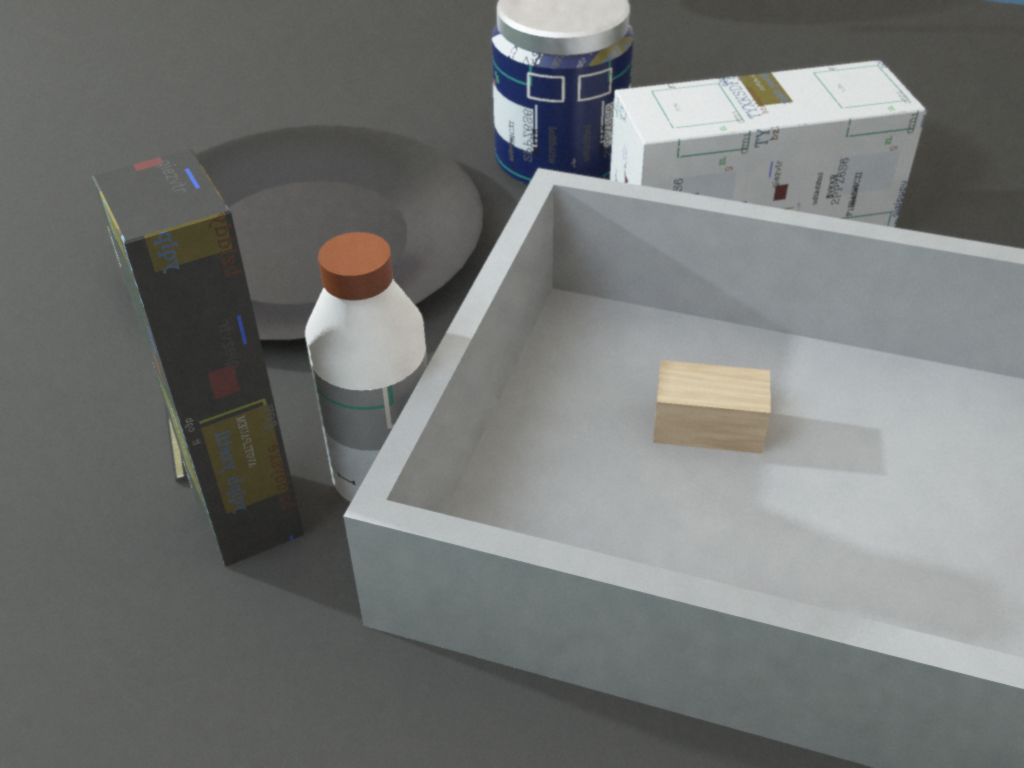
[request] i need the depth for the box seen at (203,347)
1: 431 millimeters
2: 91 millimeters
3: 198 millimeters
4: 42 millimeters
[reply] 1
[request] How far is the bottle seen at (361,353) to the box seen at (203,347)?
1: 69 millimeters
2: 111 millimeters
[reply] 1
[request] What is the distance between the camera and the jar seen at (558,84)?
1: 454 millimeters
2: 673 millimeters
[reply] 2
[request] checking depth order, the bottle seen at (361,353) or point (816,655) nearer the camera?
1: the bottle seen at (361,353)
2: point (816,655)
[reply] 2
